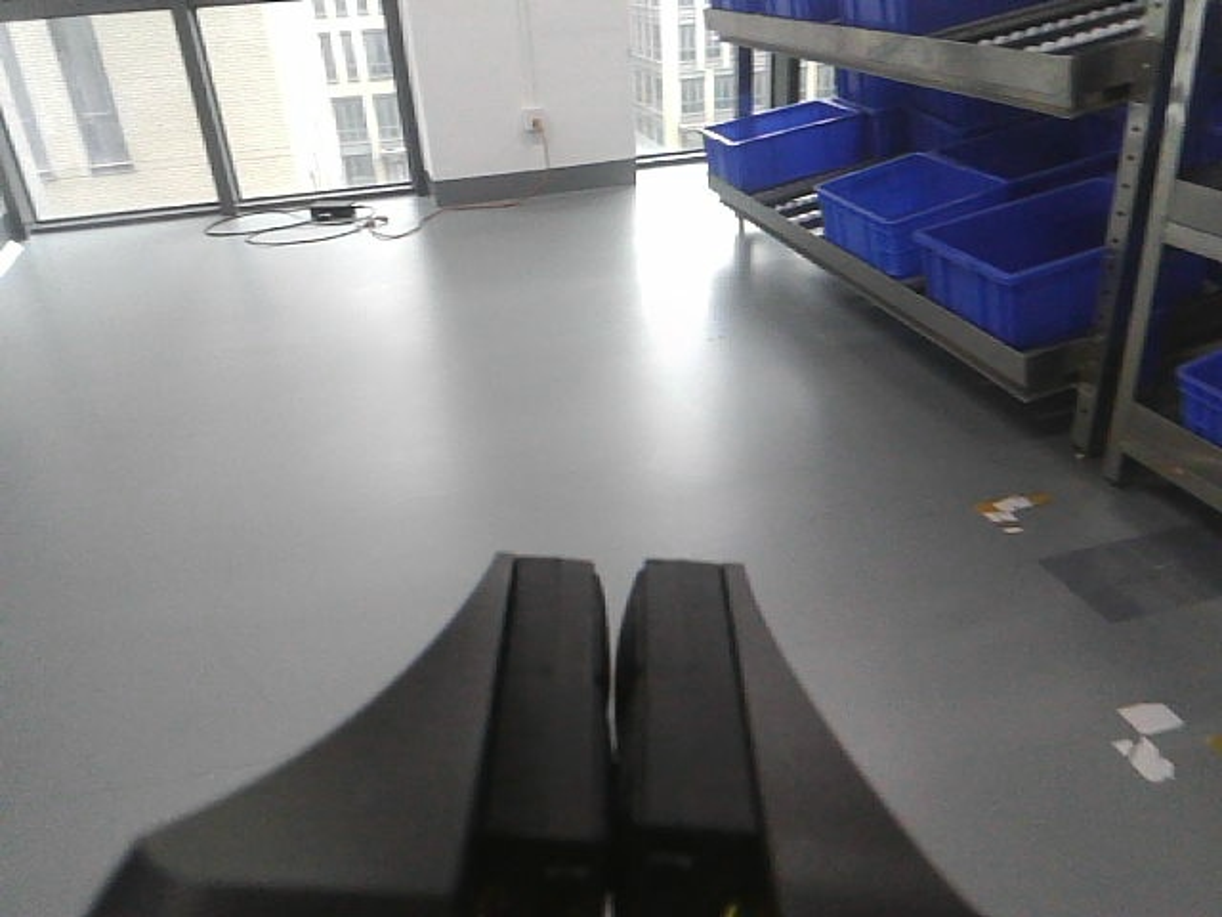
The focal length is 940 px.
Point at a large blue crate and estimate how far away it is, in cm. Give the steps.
Position in the image: (1198, 377)
Edges: (1199, 358), (1199, 434)
Size in the image = 434 − 358 = 76 px
Actual size ≈ 12.2 cm
Distance = focal length × actual size ÷ size in the image = 940 × 12.2 ÷ 76 = 150.9 cm
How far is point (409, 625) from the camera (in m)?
1.53
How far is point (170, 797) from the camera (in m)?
1.25
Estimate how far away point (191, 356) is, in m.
2.69
